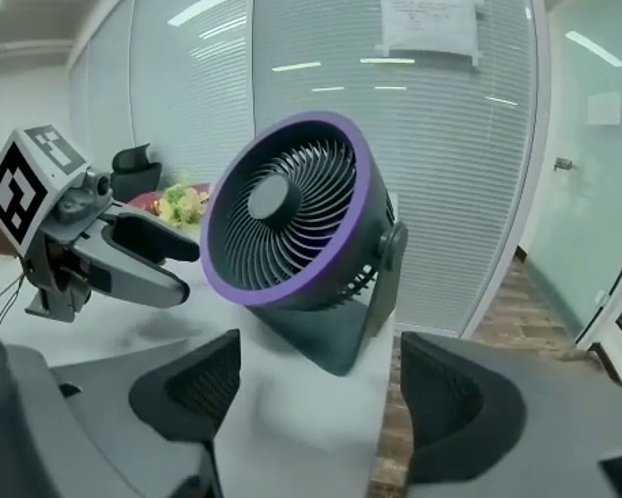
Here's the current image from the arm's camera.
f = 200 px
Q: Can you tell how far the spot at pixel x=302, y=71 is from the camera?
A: around 62.4cm
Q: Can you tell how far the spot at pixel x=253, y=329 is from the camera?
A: around 20.7cm
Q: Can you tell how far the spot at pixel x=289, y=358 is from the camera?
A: around 17.8cm
